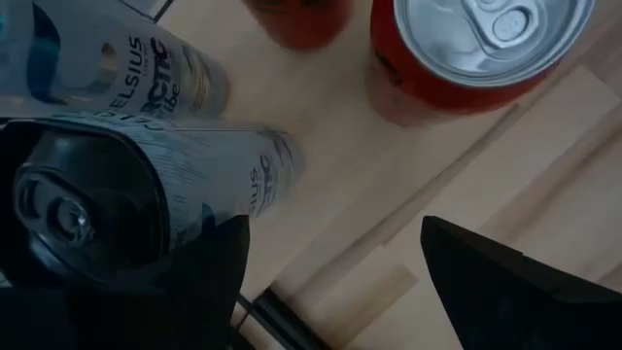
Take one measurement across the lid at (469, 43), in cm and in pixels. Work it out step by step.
True span ≈ 4.5 cm
Edge pixels: (405, 43), (572, 43)
Apparent span = 572 - 405 = 167 px
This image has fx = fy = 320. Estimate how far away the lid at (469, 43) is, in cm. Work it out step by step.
Distance from the camera = focal length * true span / apparent span = 320 * 4.5 / 167 = 8.6 cm
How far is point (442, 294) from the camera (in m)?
0.094
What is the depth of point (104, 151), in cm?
8.8
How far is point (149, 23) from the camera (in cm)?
14.7
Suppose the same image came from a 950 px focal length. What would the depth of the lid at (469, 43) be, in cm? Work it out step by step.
Distance from the camera = focal length * true span / apparent span = 950 * 4.5 / 167 = 25.6 cm
